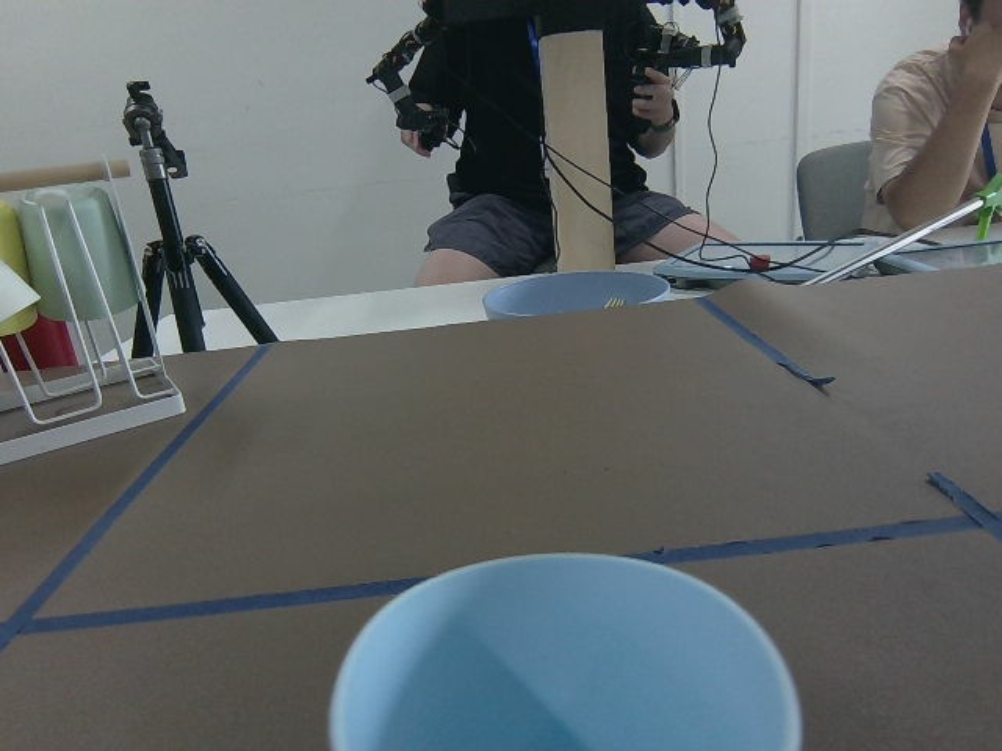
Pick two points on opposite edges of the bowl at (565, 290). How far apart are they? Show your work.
Actual span ≈ 19.7 cm
Edge pixels: (482, 301), (666, 281)
Apparent span = √((666 - 482)² + (301 - 281)²) = 185 px
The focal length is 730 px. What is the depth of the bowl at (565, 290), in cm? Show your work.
Depth = focal length · actual span / apparent span = 730 · 19.7 / 185 = 77.7 cm
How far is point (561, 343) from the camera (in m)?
0.584
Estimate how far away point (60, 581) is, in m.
0.326
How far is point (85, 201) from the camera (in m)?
0.498
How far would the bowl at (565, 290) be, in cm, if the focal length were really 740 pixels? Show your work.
Depth = focal length · actual span / apparent span = 740 · 19.7 / 185 = 78.8 cm
